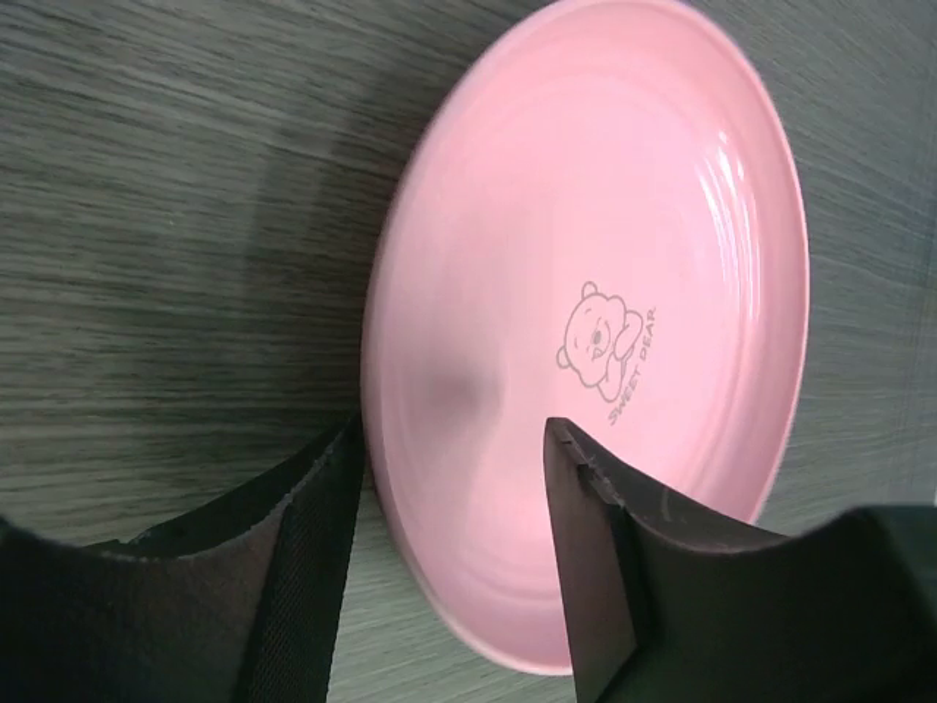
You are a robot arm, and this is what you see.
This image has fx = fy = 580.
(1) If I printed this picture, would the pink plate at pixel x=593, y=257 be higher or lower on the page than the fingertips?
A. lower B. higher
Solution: B.
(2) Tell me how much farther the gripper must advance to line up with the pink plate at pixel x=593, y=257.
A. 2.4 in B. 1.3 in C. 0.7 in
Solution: A.
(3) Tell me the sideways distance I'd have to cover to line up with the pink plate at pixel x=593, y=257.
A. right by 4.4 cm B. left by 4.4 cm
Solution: A.
